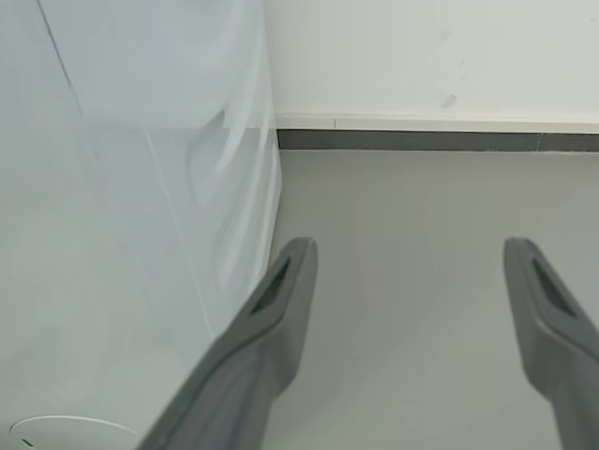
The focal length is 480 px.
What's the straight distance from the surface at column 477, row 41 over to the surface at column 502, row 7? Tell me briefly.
~6.6 cm

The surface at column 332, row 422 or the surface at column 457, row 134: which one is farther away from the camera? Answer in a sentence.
The farther one is the surface at column 457, row 134.

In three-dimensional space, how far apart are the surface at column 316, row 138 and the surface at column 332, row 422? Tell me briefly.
Roughly 56.3 cm in a straight line.

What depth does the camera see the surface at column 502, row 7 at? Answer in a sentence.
That's 74.7 cm.

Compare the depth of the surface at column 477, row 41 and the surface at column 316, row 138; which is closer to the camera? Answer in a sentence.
The surface at column 477, row 41 is closer.

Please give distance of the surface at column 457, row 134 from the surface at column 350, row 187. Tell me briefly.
roughly 24.2 cm

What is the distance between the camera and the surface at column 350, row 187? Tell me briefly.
Estimated at 86.5 cm.

